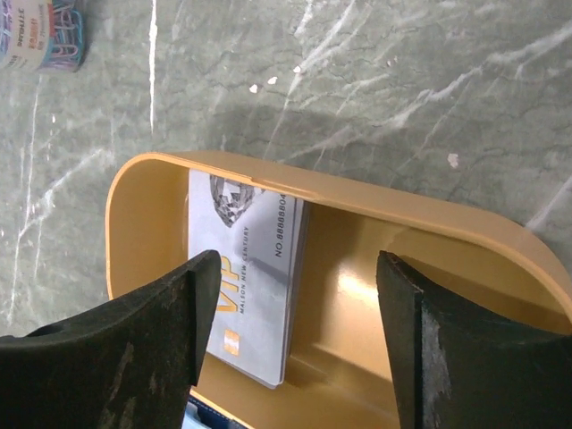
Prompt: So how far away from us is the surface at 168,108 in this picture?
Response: Around 210 mm

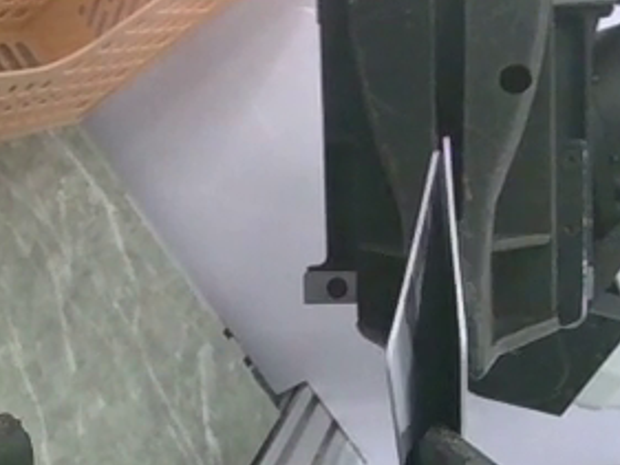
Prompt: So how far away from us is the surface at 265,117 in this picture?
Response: Around 766 mm

